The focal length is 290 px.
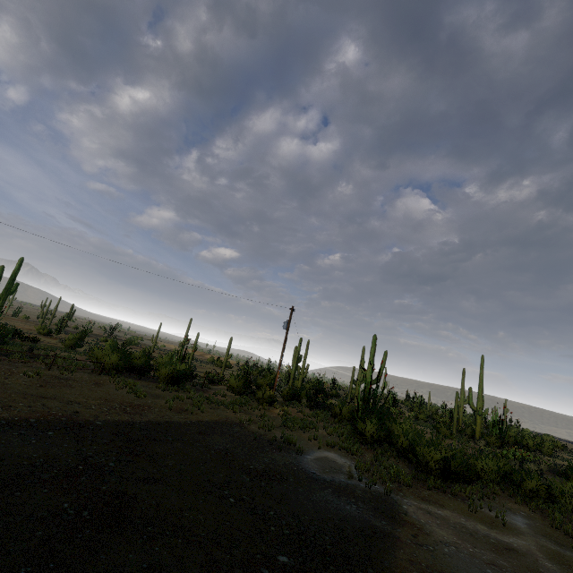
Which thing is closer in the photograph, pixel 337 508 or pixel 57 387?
pixel 337 508

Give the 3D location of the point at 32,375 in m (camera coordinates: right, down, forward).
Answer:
(-11.88, 4.17, 13.41)

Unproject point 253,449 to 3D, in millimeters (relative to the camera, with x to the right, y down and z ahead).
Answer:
(-1271, 6354, 11141)

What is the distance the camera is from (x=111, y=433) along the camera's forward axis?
8922 millimetres

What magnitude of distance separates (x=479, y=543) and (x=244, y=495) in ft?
22.2

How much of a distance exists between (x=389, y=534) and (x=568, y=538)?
331 inches

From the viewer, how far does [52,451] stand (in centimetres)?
682

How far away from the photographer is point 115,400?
43.4 feet

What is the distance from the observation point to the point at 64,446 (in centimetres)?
727

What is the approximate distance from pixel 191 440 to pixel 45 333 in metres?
54.9

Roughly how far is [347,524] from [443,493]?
7311 mm

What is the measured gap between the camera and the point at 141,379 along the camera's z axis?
65.3ft

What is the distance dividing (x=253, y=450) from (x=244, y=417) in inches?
236

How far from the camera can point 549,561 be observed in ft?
26.2

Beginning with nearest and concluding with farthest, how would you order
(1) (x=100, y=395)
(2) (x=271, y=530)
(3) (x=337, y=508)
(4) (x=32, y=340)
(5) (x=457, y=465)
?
(2) (x=271, y=530)
(3) (x=337, y=508)
(5) (x=457, y=465)
(1) (x=100, y=395)
(4) (x=32, y=340)

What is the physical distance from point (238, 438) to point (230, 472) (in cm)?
403

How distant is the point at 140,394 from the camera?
1466cm

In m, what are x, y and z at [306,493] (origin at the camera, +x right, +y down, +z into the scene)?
(0.58, 6.01, 8.31)

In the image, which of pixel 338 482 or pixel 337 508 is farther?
pixel 338 482

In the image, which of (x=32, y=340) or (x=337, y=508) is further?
(x=32, y=340)

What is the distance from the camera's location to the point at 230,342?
131 ft

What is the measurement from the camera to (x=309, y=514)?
7121 mm

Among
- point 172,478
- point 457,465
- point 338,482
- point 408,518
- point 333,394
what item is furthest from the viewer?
point 333,394
